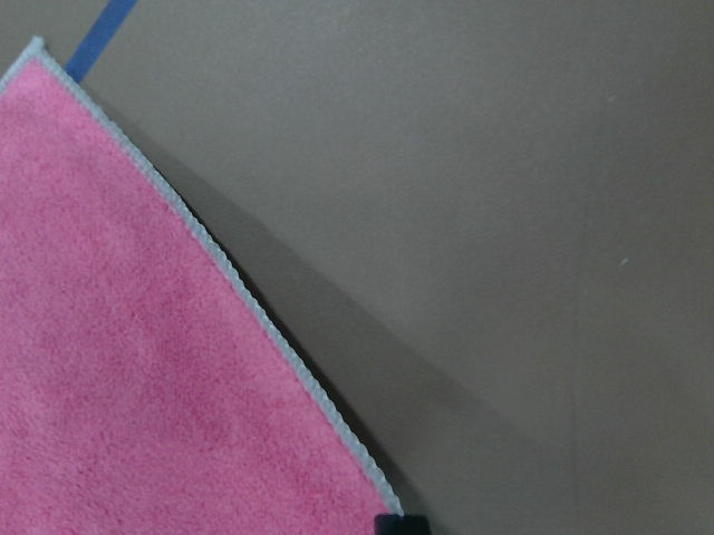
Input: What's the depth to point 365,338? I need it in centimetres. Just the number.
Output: 20
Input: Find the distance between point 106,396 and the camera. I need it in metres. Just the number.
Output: 0.20
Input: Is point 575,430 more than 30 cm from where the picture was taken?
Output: Nope
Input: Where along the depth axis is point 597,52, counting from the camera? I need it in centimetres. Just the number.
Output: 17
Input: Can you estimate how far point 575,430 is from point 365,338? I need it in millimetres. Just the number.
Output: 82
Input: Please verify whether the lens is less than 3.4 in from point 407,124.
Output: Nope
